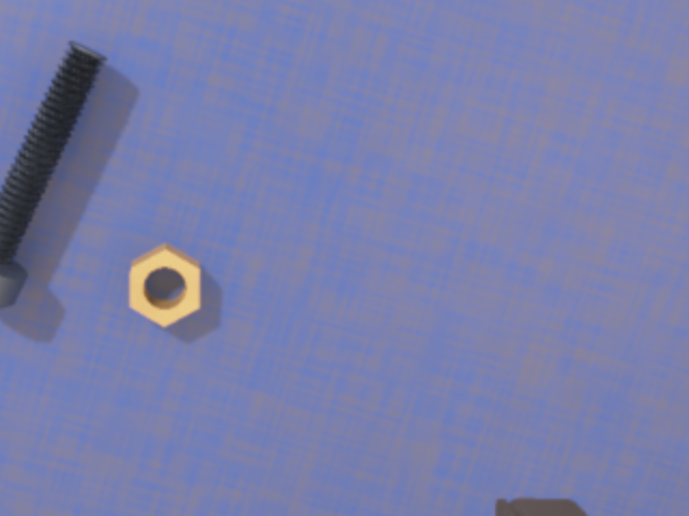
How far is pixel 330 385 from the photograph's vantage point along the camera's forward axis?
12.09 inches

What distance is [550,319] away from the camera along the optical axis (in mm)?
313

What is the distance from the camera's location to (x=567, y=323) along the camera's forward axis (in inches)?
12.36

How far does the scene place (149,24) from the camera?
0.276 metres

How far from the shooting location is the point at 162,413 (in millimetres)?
301

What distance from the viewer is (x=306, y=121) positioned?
0.947 ft

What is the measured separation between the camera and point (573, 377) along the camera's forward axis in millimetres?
318

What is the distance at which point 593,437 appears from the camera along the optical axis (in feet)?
1.060
